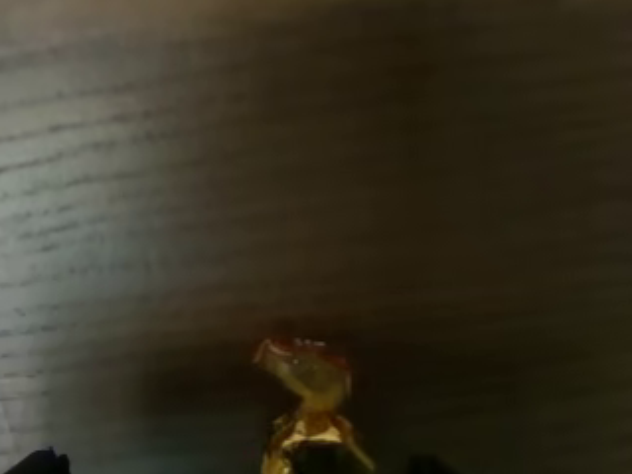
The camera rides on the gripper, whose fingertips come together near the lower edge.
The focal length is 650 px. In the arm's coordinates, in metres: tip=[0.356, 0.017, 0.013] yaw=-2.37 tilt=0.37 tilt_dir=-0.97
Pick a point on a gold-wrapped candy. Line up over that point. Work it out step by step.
Gold-wrapped candy: at (318, 469)
Spot straight below the gripper: (237, 395)
Error right in the picture: about 0.014 m
Error up in the picture: about -0.008 m
Picture right, in the arm's axes = (cos(yaw), sin(yaw)) = (cos(-2.37), sin(-2.37)) = (-0.717, -0.697)
Picture up, in the arm's axes = (-sin(yaw), cos(yaw)) = (0.697, -0.717)
Move = error right * picture right + error up * picture up = 0.014 * (-0.717, -0.697) + (-0.008) * (0.697, -0.717) = (-0.016, -0.004) m
New position = tip + move = (0.356, 0.017) + (-0.016, -0.004) = (0.340, 0.013) m
Distance to move = sqrt((-0.016)^2 + (-0.004)^2) = 0.016 m
Lined up to begin with (within 0.02 m)? 0.016 < 0.02, so yes
